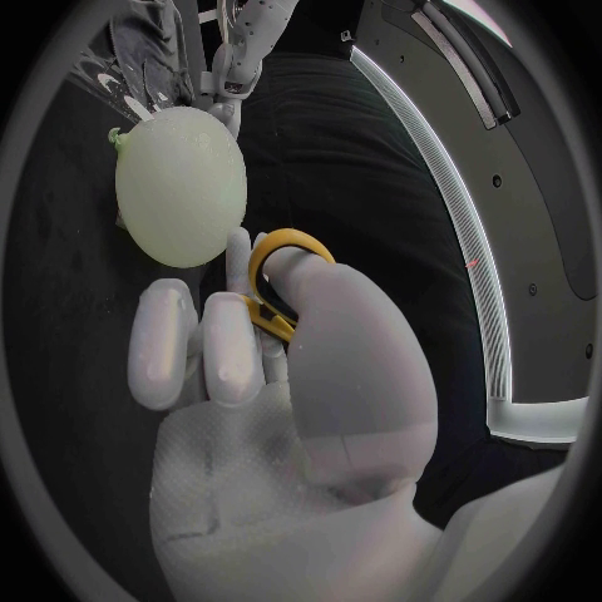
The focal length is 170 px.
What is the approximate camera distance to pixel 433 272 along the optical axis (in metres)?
0.90

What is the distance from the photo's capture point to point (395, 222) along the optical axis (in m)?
0.89

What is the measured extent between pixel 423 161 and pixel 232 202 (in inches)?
71.90

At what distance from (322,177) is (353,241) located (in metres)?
0.34

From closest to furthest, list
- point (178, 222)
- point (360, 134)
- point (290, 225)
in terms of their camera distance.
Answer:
point (178, 222) < point (290, 225) < point (360, 134)

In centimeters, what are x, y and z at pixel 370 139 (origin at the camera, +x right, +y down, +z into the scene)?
(57.5, -99.5, 101.4)

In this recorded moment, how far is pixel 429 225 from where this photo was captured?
963 millimetres

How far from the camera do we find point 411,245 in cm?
88.8

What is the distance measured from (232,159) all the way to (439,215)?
156.2cm

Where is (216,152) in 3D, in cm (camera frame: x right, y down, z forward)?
(-8.1, -12.0, 13.6)

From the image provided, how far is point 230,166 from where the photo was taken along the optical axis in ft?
0.51

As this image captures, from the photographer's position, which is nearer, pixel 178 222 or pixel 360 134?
pixel 178 222

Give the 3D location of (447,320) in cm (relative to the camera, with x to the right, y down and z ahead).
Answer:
(101.3, 11.0, 86.7)

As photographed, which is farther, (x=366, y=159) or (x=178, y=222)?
(x=366, y=159)

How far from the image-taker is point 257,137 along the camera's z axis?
852 mm

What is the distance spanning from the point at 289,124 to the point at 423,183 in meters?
1.12

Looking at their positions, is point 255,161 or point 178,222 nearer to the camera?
point 178,222

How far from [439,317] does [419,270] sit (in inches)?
11.43

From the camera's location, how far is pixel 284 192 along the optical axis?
793mm

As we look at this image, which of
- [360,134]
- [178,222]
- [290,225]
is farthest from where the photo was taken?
[360,134]

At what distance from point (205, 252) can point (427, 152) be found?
6.123ft

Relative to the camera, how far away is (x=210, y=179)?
13.9 cm

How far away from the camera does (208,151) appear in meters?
0.13
